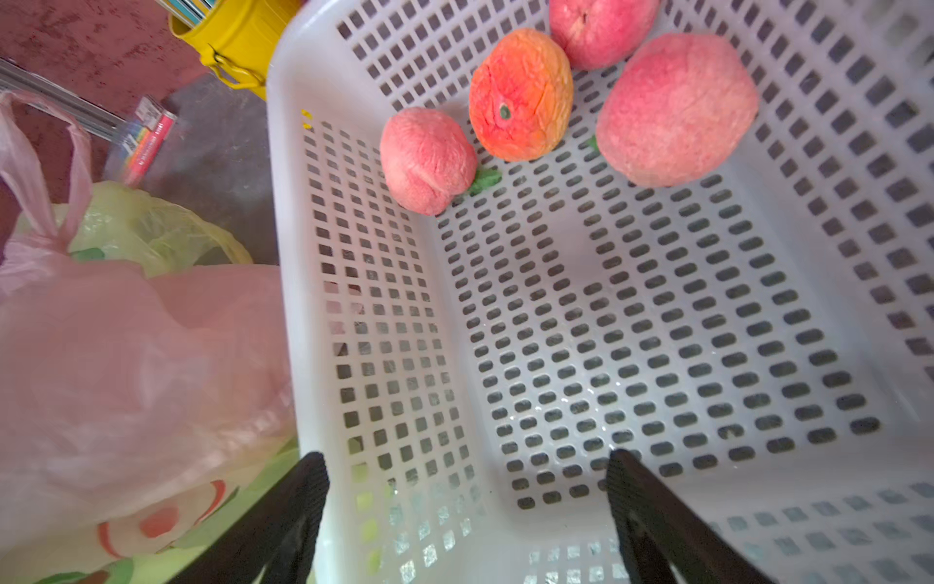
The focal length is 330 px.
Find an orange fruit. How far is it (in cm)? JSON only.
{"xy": [523, 83], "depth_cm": 18.6}
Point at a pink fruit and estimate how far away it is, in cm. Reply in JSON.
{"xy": [682, 102], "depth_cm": 14.9}
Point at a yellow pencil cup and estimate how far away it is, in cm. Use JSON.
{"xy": [235, 37], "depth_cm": 26.1}
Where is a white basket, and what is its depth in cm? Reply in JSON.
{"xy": [702, 323], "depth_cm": 17.5}
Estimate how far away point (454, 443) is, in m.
0.194
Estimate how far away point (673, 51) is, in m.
0.150
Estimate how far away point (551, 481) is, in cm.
19.5
